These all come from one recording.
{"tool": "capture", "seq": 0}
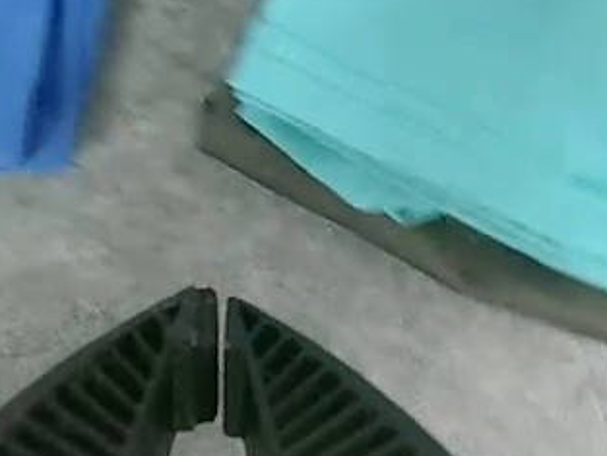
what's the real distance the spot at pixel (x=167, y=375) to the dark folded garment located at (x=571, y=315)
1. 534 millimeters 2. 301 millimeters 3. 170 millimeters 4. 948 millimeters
3. 170 millimeters
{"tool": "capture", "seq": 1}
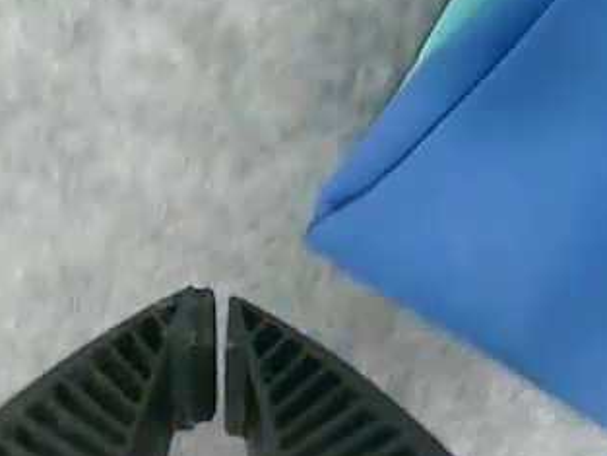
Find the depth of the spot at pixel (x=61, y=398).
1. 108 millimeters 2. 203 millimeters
1. 108 millimeters
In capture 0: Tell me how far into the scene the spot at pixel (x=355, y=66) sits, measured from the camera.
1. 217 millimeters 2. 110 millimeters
1. 217 millimeters
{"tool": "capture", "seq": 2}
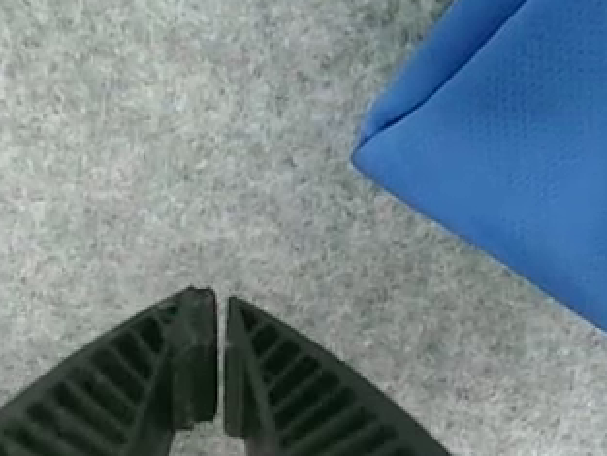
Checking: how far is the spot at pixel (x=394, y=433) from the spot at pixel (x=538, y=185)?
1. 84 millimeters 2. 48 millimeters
1. 84 millimeters
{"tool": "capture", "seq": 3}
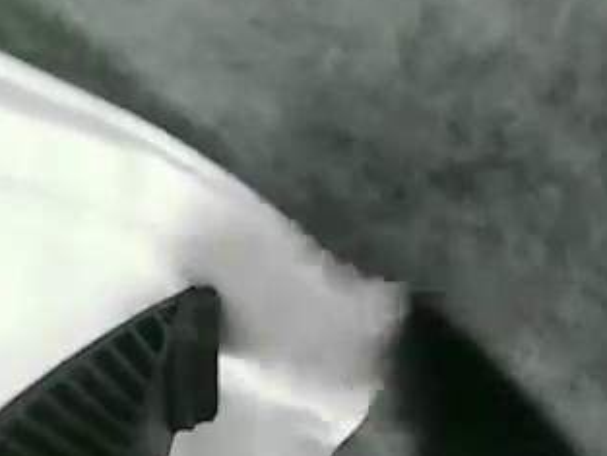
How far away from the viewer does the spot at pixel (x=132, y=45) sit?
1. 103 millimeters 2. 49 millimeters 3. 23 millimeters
1. 103 millimeters
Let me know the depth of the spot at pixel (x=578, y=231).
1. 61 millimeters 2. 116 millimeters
2. 116 millimeters
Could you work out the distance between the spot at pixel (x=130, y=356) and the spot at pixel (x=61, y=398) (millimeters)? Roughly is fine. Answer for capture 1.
16 millimeters.
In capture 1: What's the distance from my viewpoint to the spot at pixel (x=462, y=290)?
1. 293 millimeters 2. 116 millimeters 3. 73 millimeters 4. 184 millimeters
4. 184 millimeters
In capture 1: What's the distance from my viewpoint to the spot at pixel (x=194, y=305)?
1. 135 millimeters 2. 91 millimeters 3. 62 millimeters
1. 135 millimeters
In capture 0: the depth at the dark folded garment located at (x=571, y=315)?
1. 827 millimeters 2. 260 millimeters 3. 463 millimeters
2. 260 millimeters
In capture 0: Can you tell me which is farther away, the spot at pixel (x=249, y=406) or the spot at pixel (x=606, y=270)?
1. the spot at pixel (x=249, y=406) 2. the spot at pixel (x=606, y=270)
2. the spot at pixel (x=606, y=270)
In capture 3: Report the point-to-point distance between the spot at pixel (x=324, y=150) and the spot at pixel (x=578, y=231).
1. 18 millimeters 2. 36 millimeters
2. 36 millimeters
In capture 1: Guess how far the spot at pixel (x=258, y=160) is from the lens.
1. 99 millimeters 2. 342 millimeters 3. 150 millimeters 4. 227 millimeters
4. 227 millimeters
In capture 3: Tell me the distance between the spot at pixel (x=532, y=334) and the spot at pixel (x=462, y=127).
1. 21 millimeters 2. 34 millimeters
2. 34 millimeters
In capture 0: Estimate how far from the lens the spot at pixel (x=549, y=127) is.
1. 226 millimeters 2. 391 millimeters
1. 226 millimeters
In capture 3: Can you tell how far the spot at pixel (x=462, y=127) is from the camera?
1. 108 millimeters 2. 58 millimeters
1. 108 millimeters
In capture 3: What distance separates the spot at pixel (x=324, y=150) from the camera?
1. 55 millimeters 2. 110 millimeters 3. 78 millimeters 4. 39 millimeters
2. 110 millimeters
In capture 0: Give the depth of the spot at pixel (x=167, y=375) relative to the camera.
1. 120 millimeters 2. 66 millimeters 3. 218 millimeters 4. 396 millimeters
1. 120 millimeters
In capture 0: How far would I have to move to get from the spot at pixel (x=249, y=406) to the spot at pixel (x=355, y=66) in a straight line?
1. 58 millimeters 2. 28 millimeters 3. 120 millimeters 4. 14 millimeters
3. 120 millimeters
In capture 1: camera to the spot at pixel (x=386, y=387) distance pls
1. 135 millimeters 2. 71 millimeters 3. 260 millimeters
3. 260 millimeters
